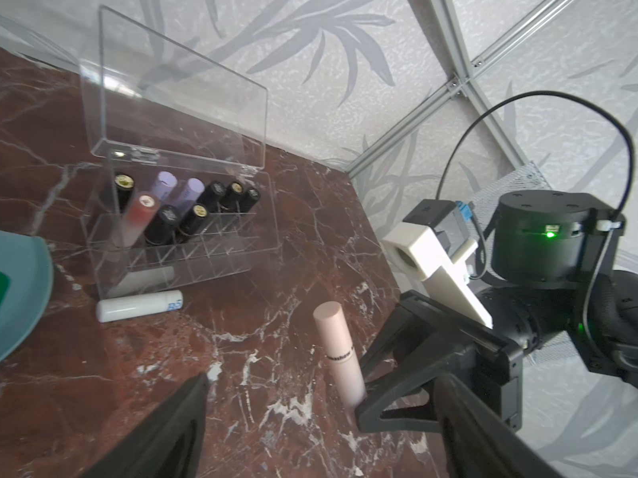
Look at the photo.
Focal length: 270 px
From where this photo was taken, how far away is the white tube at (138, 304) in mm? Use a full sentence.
The distance between the lens and the white tube at (138, 304) is 253 millimeters.

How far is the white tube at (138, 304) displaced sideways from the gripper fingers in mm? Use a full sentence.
For the fingers to line up with the white tube at (138, 304), the hand should shift 170 millimeters left.

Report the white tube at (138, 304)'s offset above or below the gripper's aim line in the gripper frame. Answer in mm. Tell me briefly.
Shift 79 millimeters down.

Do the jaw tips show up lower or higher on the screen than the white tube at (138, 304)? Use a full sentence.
The jaw tips are lower in the picture.

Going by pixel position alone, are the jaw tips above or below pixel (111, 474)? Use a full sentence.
The jaw tips appear above pixel (111, 474) in the photo.

